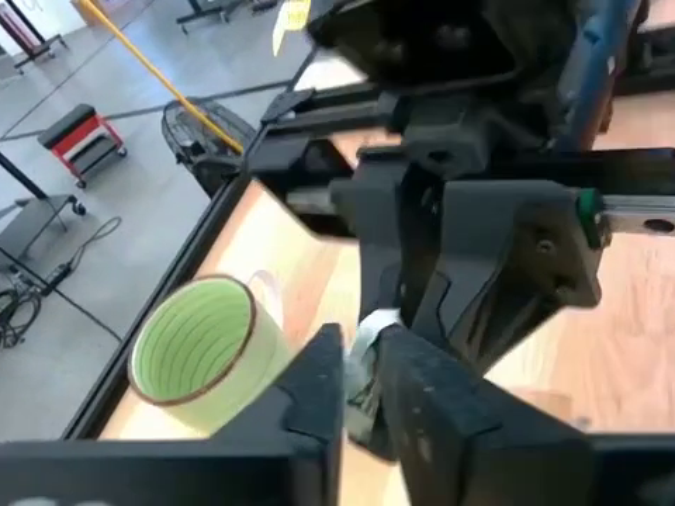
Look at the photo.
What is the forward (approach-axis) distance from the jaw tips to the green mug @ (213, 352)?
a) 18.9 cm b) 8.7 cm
a)
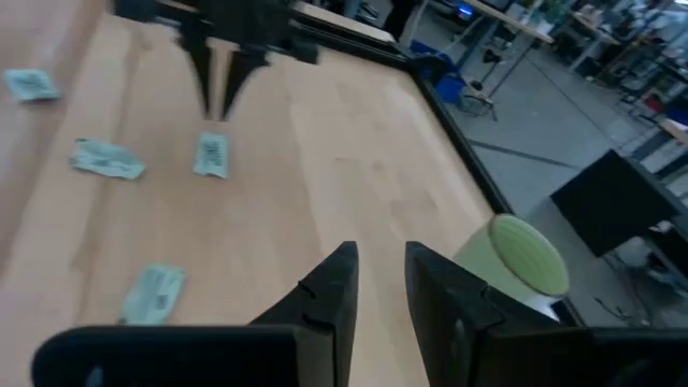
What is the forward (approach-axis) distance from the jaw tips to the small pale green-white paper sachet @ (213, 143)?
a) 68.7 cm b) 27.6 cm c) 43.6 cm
b)
